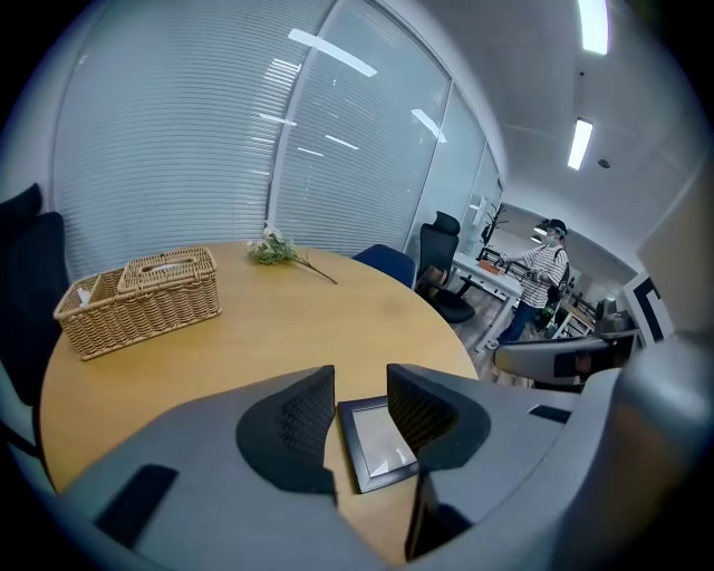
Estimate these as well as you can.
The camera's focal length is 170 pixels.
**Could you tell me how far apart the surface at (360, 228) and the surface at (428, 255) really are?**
71.1 centimeters

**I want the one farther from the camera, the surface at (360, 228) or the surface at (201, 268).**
the surface at (360, 228)

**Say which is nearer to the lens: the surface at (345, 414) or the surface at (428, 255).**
the surface at (345, 414)

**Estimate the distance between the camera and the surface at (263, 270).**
46.9 centimeters

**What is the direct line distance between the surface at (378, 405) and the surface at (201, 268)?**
35.5 centimeters

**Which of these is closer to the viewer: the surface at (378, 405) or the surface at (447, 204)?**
the surface at (378, 405)

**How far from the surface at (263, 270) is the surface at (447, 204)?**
179.4 centimeters

